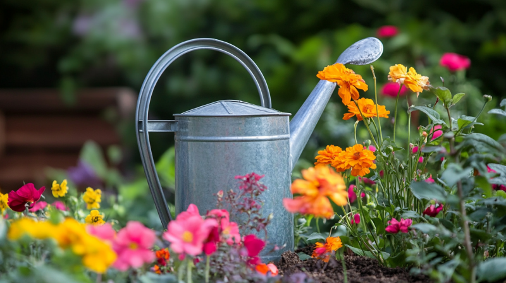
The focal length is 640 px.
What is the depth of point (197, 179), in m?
0.98
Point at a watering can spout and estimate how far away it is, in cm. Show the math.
Pixel: (324, 95)
Opposite edges: (291, 168), (372, 37)
Apparent span = √((372 − 291)² + (168 − 37)²) = 154 px
Actual span ≈ 26.4 cm
Depth = focal length × actual span ÷ apparent span = 640 × 26.4 ÷ 154 = 109.7 cm
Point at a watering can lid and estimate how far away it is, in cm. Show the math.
Pixel: (231, 110)
Opposite edges: (174, 115), (290, 114)
Apparent span = √((290 − 174)² + (115 − 114)²) = 116 px
Actual span ≈ 18.2 cm
Depth = focal length × actual span ÷ apparent span = 640 × 18.2 ÷ 116 = 100.4 cm
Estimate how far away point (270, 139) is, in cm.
98.6
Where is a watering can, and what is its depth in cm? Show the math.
Pixel: (236, 141)
Opposite edges: (147, 177), (382, 50)
Apparent span = √((382 − 147)² + (177 − 50)²) = 267 px
Actual span ≈ 41.4 cm
Depth = focal length × actual span ÷ apparent span = 640 × 41.4 ÷ 267 = 99.2 cm
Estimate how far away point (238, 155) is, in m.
0.97
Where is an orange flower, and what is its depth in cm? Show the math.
Pixel: (317, 192)
Opposite edges: (284, 207), (343, 180)
Apparent span = √((343 − 284)² + (207 − 180)²) = 65 px
Actual span ≈ 7.8 cm
Depth = focal length × actual span ÷ apparent span = 640 × 7.8 ÷ 65 = 76.8 cm
